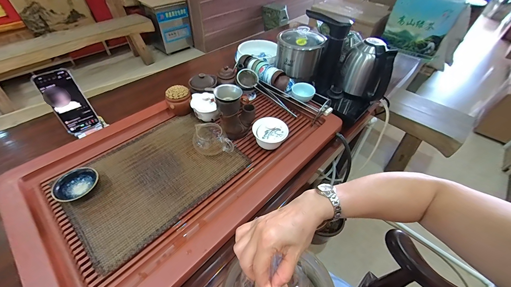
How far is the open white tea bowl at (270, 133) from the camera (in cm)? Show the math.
Opposite edges: (252, 131), (289, 131)
True span across the line of sight ≈ 10.1 cm
Span in pixels = 289 − 252 = 37 px
Focal length ≈ 220 px
Depth = focal length × true span / span in pixels = 220 × 10.1 / 37 = 60.1 cm
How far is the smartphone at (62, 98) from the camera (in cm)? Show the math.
Opposite edges: (46, 72), (85, 131)
True span across the line of sight ≈ 19.2 cm
Span in pixels = √((85 − 46)² + (131 − 72)²) = 71 px
Depth = focal length × true span / span in pixels = 220 × 19.2 / 71 = 59.5 cm
